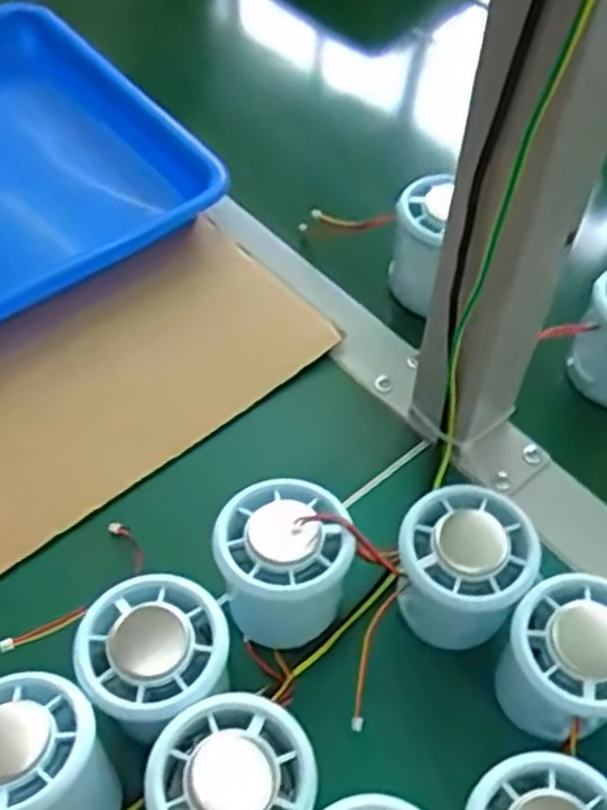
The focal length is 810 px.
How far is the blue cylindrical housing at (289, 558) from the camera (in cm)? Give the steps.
Opposite edges: (283, 478), (283, 652)
Physical size ≈ 7.5 cm
Size in pixels = 652 - 478 = 174 px
Depth = focal length × physical size / size in pixels = 810 × 7.5 / 174 = 34.9 cm
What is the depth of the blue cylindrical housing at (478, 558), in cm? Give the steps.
Opposite edges: (468, 484), (468, 650)
Physical size ≈ 7.2 cm
Size in pixels = 650 - 484 = 166 px
Depth = focal length × physical size / size in pixels = 810 × 7.2 / 166 = 35.1 cm
